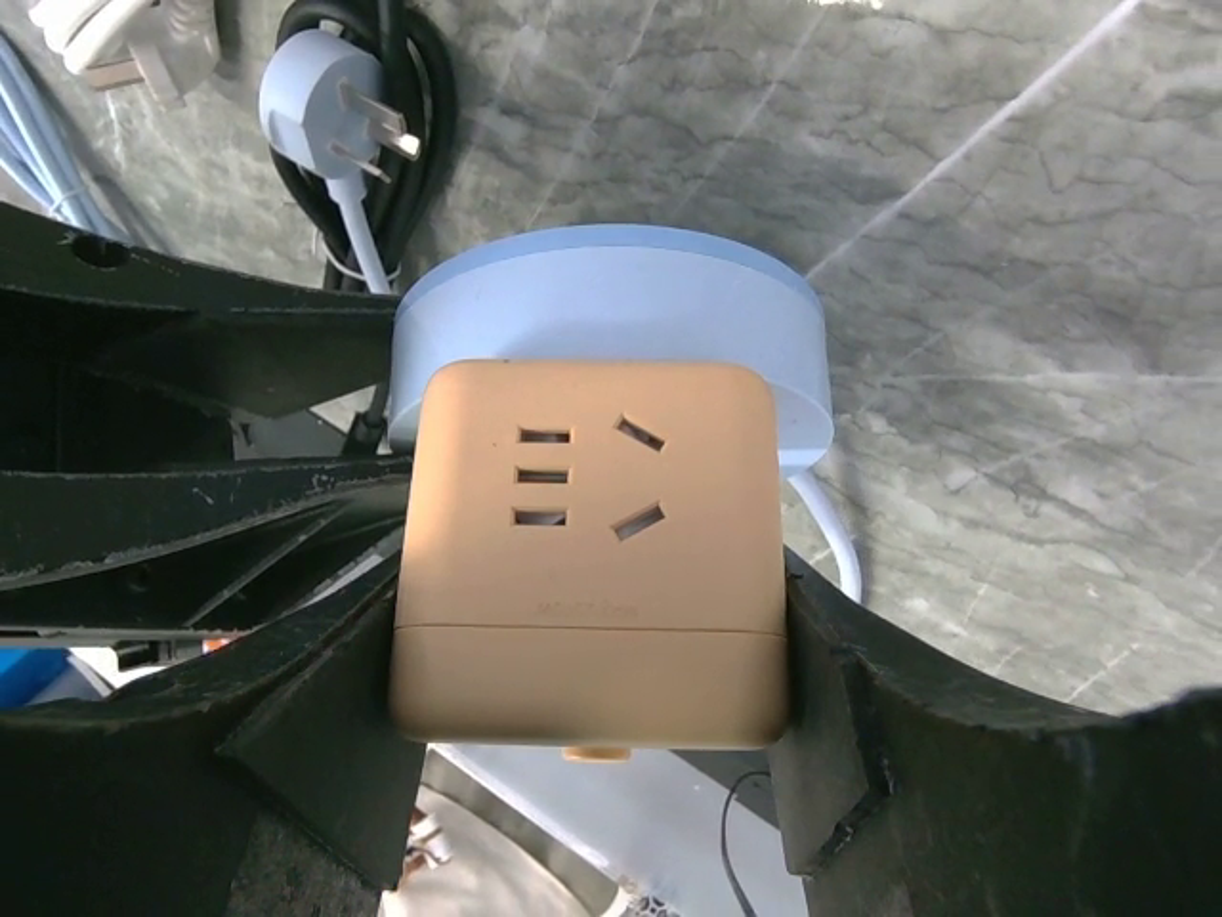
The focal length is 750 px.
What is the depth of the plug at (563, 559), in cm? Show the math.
Physical size: about 5.4 cm
Edge pixels: (403, 559), (781, 559)
Apparent size = 781 - 403 = 378 px
Depth = focal length * physical size / apparent size = 750 * 5.4 / 378 = 10.7 cm
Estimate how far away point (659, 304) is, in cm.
13.1
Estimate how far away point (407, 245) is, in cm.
29.1
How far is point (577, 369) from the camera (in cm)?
11.5
